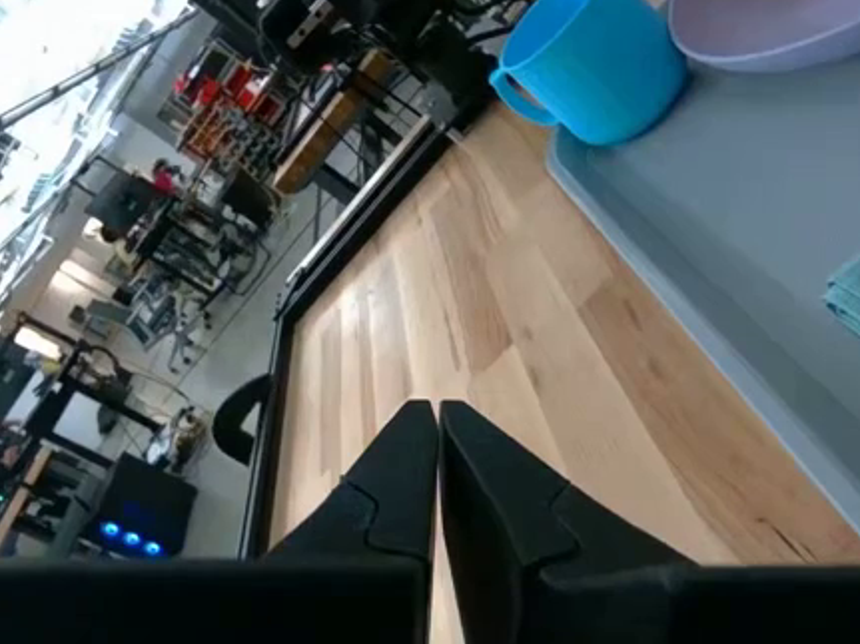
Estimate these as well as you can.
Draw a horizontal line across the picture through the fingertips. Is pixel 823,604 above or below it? In the picture, pixel 823,604 is below the fingertips.
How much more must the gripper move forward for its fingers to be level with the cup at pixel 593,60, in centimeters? 31.1 cm more.
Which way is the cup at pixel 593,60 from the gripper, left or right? Right.
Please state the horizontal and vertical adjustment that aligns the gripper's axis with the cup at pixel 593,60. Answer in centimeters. Shift 11.2 cm right and 7.1 cm up.
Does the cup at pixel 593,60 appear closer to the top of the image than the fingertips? Yes.
